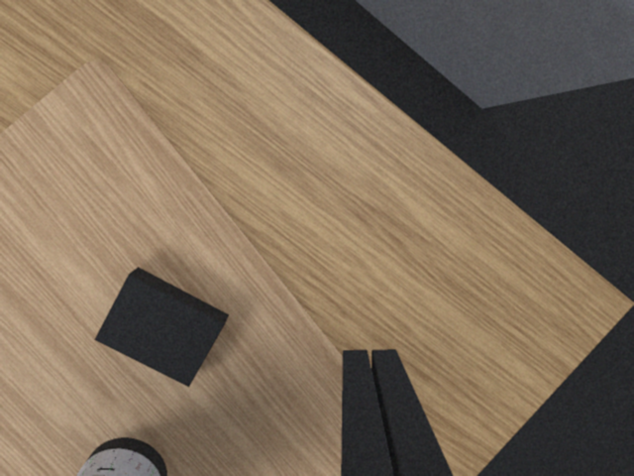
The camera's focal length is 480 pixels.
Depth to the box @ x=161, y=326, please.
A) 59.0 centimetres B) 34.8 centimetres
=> B) 34.8 centimetres
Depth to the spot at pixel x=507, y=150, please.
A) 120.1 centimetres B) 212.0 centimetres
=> A) 120.1 centimetres
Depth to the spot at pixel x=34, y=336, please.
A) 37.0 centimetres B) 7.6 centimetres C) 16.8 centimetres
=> A) 37.0 centimetres
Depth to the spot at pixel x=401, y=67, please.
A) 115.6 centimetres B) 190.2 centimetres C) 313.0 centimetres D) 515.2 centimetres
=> A) 115.6 centimetres
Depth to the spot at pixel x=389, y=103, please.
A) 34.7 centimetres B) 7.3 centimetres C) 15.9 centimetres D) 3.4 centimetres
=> A) 34.7 centimetres
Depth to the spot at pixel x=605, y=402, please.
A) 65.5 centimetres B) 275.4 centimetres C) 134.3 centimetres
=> C) 134.3 centimetres
